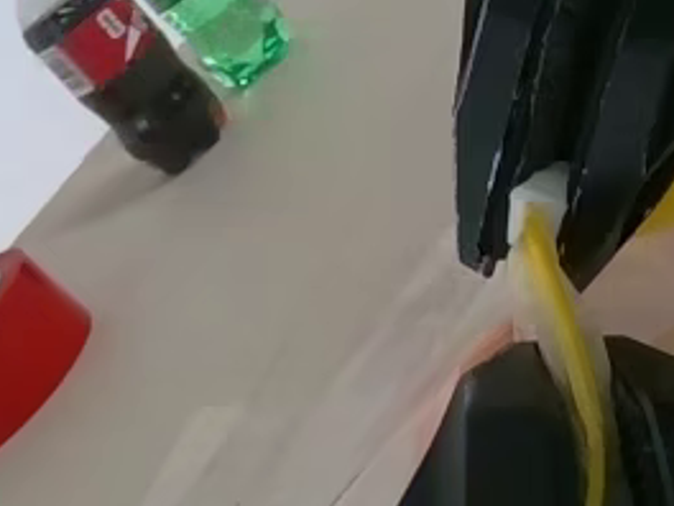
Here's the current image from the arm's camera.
Which is the more faraway one, the surface at (77, 233) or the surface at (614, 139)? Tell me briefly.

The surface at (77, 233), by depth.

Is the surface at (72, 70) nearer to the camera than the surface at (361, 410), or the other way round? Tell me briefly.

I'd say the surface at (361, 410).

The surface at (619, 453) is how far from the camera? Tell me briefly.

Around 3.0 inches.

